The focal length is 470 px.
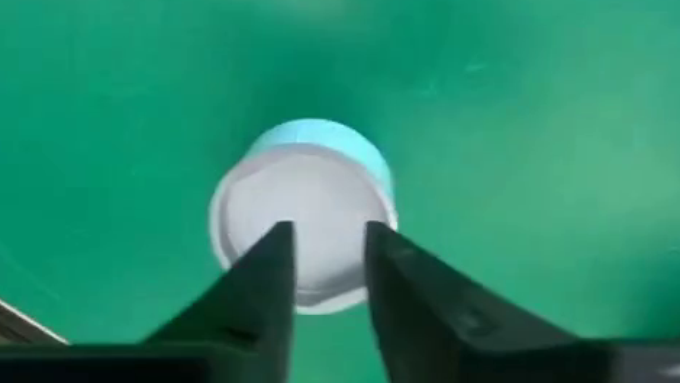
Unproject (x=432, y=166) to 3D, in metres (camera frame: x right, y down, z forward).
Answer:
(0.035, -0.010, 0.182)

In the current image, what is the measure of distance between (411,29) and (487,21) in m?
0.025

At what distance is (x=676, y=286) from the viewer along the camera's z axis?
192 mm

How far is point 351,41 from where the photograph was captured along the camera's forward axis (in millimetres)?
160

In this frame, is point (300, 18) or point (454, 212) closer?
point (300, 18)

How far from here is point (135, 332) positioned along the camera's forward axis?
8.44 inches

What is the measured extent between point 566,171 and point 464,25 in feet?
0.217

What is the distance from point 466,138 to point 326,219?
6.2cm

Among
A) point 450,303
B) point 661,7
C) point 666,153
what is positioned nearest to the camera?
point 450,303

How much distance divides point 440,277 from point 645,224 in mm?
143

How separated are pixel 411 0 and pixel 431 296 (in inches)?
4.46

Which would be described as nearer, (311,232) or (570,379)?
(570,379)

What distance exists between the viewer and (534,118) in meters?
0.170

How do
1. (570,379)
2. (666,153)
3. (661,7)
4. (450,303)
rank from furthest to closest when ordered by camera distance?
(666,153), (661,7), (450,303), (570,379)

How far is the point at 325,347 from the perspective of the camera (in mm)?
222

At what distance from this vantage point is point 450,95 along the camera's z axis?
0.169 meters

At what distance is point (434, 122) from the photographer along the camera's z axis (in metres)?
0.175

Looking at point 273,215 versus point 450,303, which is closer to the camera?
point 450,303

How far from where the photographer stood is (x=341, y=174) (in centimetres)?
15.2

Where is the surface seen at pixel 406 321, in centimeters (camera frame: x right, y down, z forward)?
(1.1, 2.2, 8.3)

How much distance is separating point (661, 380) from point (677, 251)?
0.179 m

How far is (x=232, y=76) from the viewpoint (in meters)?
0.164

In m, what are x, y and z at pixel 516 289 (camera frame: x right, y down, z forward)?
(0.072, 0.040, 0.202)
